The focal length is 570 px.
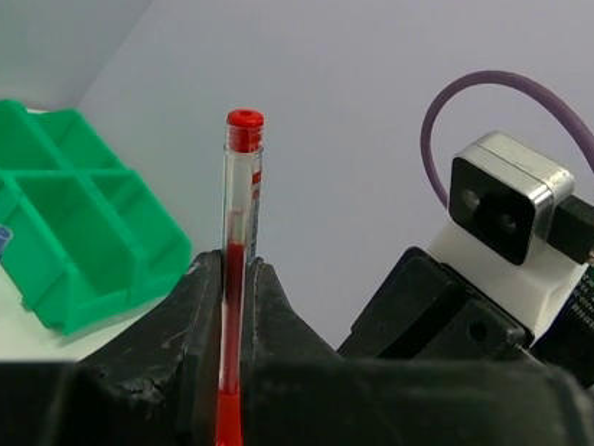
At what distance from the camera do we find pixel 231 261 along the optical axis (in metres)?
0.134

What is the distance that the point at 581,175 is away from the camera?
72.0cm

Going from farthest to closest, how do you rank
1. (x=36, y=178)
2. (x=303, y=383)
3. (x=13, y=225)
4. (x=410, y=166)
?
(x=410, y=166) > (x=36, y=178) > (x=13, y=225) > (x=303, y=383)

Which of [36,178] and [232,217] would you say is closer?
[232,217]

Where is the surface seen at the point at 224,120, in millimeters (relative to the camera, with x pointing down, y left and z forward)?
(-162, 116, 886)

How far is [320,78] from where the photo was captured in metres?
0.828

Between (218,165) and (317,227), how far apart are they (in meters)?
0.190

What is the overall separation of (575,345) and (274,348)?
0.235 m

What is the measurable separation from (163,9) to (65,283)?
541mm

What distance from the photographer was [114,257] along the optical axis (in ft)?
2.166

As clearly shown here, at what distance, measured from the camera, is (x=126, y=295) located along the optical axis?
64.5 cm

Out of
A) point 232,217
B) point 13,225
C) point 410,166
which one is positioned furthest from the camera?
point 410,166

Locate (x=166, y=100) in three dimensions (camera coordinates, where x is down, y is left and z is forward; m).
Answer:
(-0.202, 0.216, 0.917)

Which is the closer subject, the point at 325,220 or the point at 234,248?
the point at 234,248

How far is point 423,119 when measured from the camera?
0.784 meters

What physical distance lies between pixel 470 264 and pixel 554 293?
33 millimetres

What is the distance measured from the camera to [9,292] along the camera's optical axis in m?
0.574

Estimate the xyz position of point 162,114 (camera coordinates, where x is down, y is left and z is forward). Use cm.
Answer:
(-17.9, 22.4, 92.3)

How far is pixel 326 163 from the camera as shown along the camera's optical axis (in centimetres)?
83.6

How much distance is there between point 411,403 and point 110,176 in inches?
29.85

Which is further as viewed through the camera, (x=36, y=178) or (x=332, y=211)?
(x=332, y=211)

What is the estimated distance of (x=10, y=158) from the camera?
27.44 inches

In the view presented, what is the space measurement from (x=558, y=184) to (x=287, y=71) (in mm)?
671
